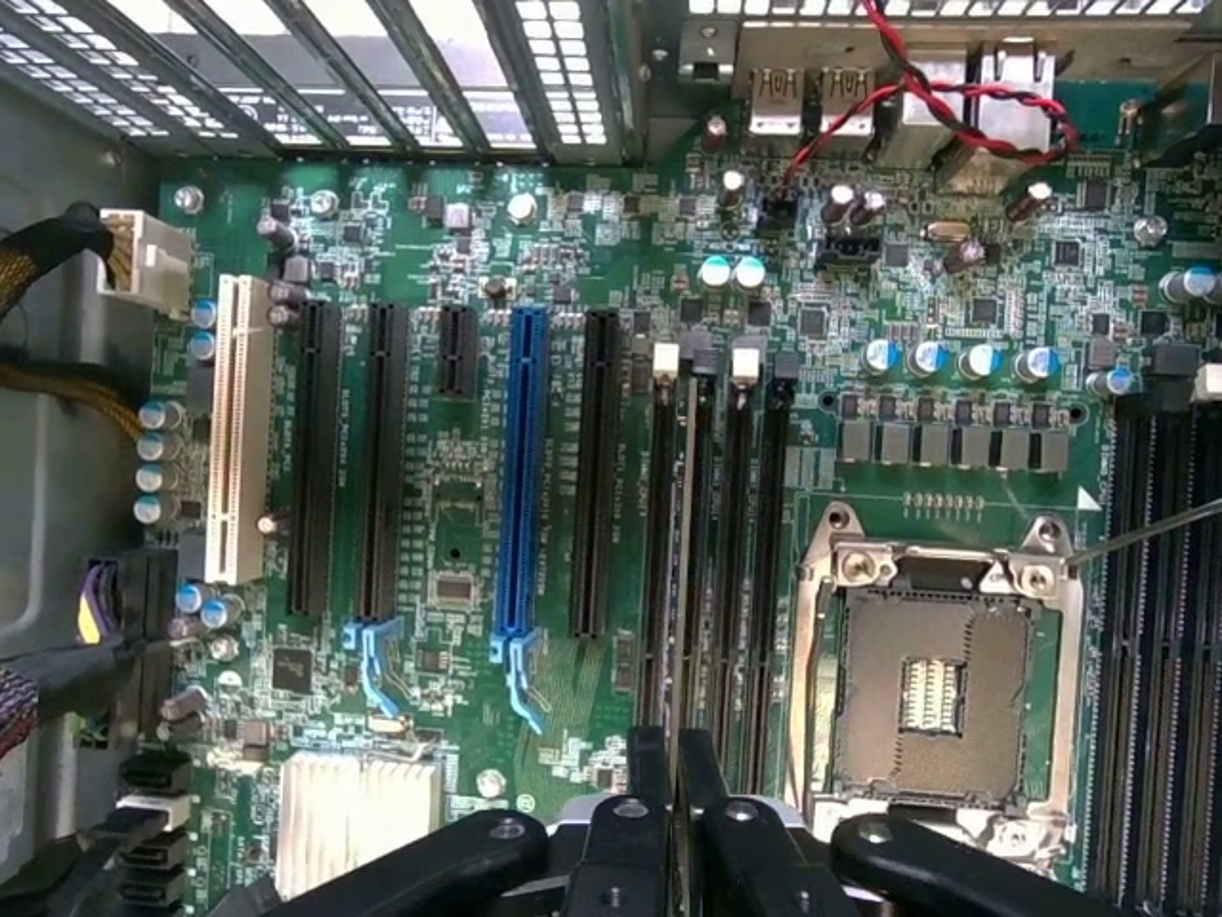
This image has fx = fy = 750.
<question>From the viewpoint of someone standing in front of the camera but facing toward the lens, on which side, right or left, does the ram sit relative to the empty CPU socket?</question>
<answer>right</answer>
<question>After rotating the image 360 degrees, does the ram appear to the left of the empty CPU socket?</question>
<answer>yes</answer>
